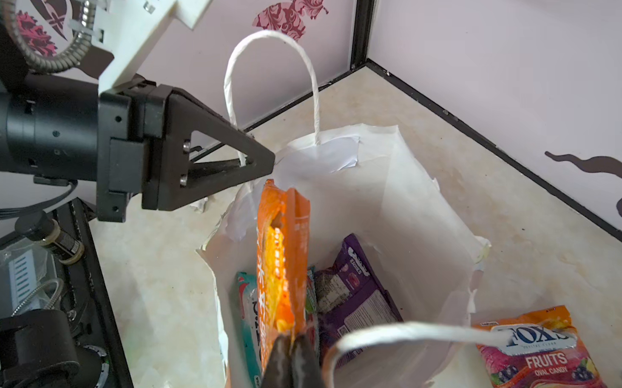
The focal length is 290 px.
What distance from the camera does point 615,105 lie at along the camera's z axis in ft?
1.508

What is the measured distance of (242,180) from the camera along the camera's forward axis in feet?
0.677

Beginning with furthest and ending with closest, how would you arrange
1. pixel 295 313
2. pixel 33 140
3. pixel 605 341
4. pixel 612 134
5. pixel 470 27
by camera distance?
1. pixel 470 27
2. pixel 612 134
3. pixel 605 341
4. pixel 33 140
5. pixel 295 313

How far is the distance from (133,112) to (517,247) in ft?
1.832

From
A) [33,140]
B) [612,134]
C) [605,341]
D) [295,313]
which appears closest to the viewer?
[295,313]

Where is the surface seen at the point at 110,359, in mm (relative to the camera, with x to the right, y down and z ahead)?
(-285, 219, 389)

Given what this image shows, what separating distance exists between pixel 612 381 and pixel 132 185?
0.580 m

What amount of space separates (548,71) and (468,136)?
15.6 centimetres

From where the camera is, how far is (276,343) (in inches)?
3.47

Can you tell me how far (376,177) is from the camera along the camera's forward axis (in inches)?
11.87

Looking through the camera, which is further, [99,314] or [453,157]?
[453,157]

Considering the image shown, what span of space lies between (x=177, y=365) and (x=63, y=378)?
0.445 ft

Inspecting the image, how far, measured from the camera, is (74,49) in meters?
0.149

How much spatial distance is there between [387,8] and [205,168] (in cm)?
65.4

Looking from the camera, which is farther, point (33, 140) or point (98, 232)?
point (98, 232)

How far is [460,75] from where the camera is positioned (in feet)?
2.016

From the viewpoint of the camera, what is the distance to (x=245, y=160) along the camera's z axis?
8.16 inches

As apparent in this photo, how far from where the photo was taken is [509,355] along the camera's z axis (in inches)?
14.84

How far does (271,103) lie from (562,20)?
1.800 feet

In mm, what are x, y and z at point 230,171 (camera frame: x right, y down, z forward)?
(-59, -15, 201)

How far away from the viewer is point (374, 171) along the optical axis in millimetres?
294

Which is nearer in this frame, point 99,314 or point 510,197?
point 99,314

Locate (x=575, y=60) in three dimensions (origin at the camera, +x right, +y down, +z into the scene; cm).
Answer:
(40.5, -19.2, 46.8)
